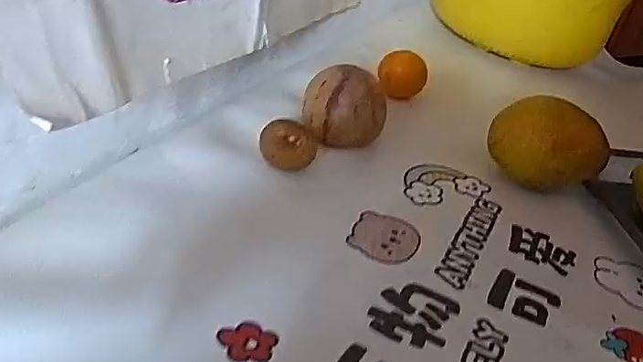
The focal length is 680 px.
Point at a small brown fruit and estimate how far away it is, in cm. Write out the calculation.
Position in the image: (344, 107)
Endpoints: (302, 106), (385, 106)
Apparent size = 385 - 302 = 83 px
Actual size ≈ 4.6 cm
Distance from the camera = focal length · actual size / apparent size = 680 · 4.6 / 83 = 37.7 cm
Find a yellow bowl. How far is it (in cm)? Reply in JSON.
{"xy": [521, 12], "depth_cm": 49.4}
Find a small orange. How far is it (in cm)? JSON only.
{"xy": [400, 69], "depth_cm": 43.1}
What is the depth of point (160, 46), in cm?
30.3
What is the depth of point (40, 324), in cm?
23.2
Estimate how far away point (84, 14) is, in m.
0.254
